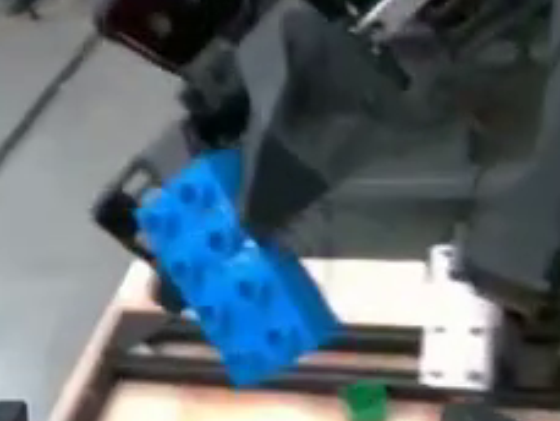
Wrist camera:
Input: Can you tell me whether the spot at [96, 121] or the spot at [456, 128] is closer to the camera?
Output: The spot at [456, 128]
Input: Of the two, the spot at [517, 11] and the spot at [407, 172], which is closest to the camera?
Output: The spot at [517, 11]
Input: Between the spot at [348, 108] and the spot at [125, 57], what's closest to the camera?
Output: The spot at [348, 108]
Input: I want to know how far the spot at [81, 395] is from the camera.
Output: 2 feet
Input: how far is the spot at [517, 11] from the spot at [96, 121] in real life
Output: 10 feet
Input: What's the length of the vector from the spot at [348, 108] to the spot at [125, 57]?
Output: 11 feet
